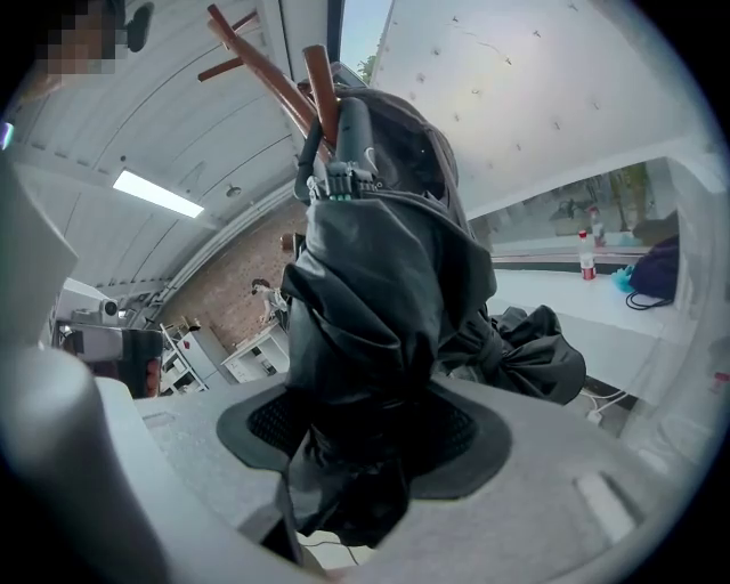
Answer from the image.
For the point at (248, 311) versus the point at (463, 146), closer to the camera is the point at (463, 146).
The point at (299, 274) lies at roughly 0.08 m from the camera.
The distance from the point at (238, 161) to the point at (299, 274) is 2.69 m.
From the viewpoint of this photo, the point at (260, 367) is 2.62 m away.
